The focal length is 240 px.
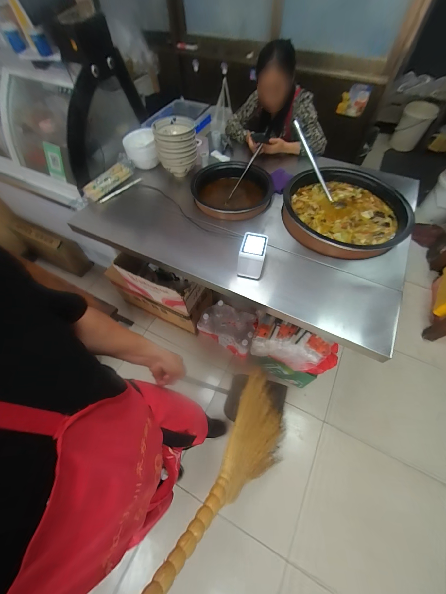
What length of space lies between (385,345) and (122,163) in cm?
130.8

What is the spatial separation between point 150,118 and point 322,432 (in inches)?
71.66

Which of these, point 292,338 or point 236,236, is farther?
point 292,338

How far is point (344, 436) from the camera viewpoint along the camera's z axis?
4.028 feet

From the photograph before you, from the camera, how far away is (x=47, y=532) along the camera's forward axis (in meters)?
0.20

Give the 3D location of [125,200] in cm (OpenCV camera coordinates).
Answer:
(-43.9, -43.4, 106.5)

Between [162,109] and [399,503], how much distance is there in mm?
2149

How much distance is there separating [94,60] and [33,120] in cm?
54.6

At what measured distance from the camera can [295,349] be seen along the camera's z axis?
101.5 centimetres

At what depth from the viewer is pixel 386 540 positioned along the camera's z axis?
101.4 centimetres

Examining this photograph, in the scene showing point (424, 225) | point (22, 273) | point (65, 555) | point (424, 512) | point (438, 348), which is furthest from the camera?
point (424, 225)

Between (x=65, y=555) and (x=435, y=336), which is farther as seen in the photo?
(x=435, y=336)

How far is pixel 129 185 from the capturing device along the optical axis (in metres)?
1.11

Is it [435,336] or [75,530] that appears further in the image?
[435,336]

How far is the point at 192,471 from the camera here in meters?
1.34

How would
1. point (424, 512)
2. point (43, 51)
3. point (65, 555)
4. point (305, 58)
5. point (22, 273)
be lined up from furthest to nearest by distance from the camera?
point (305, 58) > point (424, 512) > point (43, 51) > point (22, 273) > point (65, 555)

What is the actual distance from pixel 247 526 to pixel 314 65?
2248 millimetres

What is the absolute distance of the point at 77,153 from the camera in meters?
1.17

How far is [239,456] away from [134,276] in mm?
856

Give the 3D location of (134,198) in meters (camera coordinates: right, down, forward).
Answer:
(-0.395, -0.442, 1.064)

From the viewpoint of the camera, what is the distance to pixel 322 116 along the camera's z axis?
1.42m

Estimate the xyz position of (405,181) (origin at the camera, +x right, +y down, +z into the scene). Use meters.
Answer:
(0.805, -0.509, 1.044)

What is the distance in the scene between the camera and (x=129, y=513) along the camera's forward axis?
1.077 feet
